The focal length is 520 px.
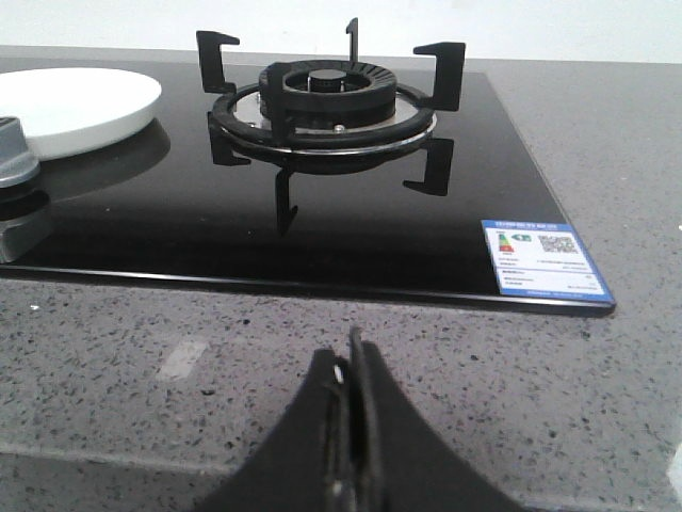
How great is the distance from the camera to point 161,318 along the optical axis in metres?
0.221

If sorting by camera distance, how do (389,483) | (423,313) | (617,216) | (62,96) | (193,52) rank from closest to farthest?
(389,483), (423,313), (617,216), (62,96), (193,52)

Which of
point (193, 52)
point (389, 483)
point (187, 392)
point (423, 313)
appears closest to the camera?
point (389, 483)

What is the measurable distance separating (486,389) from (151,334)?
0.131m

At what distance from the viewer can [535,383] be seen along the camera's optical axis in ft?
0.627

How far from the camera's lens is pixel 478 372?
0.641ft

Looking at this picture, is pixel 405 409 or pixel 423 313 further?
pixel 423 313

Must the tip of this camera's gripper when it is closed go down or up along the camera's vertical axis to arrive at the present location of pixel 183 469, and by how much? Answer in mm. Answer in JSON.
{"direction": "down", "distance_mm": 36}

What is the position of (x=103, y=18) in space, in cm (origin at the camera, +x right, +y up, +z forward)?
(-30.1, 29.0, 68.2)

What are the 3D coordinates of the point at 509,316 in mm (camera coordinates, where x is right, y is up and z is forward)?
(73, -31, 223)

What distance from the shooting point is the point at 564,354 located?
204 mm

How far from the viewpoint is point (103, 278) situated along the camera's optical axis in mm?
238

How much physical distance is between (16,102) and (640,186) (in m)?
0.480

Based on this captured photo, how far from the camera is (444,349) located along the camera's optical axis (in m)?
0.206

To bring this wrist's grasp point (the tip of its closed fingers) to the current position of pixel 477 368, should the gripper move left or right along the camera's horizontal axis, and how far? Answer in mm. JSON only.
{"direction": "right", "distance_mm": 49}

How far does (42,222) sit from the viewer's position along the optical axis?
27.8 centimetres

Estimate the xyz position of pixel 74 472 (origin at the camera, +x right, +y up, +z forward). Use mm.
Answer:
(-80, -69, 160)

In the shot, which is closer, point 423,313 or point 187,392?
point 187,392

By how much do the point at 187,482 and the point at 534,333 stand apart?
0.141 meters

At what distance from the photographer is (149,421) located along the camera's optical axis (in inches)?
6.90

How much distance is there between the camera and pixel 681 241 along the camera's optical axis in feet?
0.912

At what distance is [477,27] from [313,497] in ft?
2.203

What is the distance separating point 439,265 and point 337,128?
0.167 m

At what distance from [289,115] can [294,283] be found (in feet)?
0.605

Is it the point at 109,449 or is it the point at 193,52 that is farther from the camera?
the point at 193,52

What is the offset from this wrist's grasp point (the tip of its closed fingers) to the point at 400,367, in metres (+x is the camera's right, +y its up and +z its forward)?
(0.021, -0.014, 0.081)

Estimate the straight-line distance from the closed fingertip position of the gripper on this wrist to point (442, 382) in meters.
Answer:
0.085
